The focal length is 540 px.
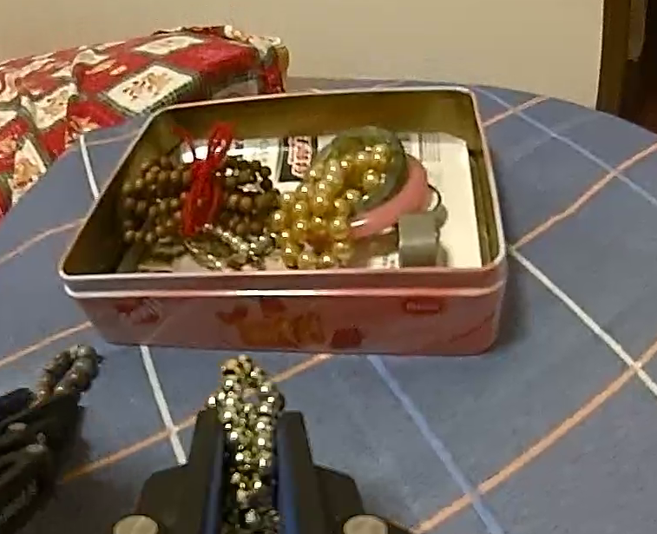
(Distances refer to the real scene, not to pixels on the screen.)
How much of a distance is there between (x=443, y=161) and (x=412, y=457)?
18.6cm

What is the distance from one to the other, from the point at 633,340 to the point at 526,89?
130.3 cm

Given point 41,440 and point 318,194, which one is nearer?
point 41,440

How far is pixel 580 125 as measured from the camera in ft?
1.046

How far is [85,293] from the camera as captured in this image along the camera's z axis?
0.748ft

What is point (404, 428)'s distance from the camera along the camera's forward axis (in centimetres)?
20.2

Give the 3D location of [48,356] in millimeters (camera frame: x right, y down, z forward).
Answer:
(-148, 47, 252)

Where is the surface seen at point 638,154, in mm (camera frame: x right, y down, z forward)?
(197, -71, 288)

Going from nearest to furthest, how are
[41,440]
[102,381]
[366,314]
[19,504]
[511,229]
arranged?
1. [19,504]
2. [41,440]
3. [366,314]
4. [102,381]
5. [511,229]

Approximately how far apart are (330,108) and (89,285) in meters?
0.176

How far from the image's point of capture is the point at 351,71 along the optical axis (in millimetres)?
1504

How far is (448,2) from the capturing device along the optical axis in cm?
124.2

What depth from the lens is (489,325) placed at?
0.684ft

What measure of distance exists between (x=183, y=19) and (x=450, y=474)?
1.703 m

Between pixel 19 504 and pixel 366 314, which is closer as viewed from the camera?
pixel 19 504

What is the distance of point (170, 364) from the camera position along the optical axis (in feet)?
0.786

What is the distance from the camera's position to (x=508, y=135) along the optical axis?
1.064ft

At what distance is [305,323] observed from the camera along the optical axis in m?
0.221

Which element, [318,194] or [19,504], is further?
[318,194]

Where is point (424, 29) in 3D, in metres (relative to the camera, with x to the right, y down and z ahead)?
(0.277, -0.637, 1.321)

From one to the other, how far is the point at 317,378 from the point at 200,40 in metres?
0.536

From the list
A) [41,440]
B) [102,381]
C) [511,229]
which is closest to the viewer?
[41,440]

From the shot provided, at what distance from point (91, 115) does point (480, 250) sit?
1.303ft
